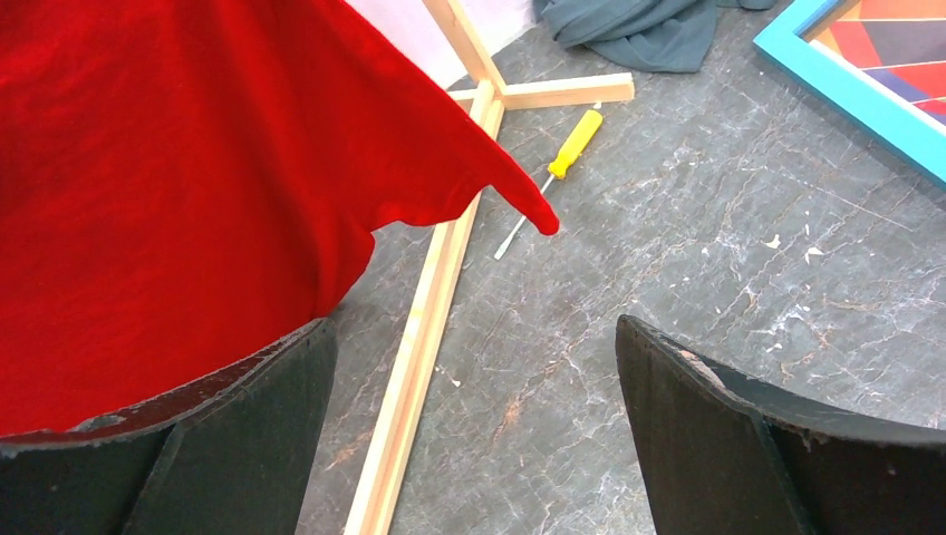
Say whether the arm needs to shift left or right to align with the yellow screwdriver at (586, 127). right
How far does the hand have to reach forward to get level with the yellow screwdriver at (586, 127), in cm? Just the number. 29.1
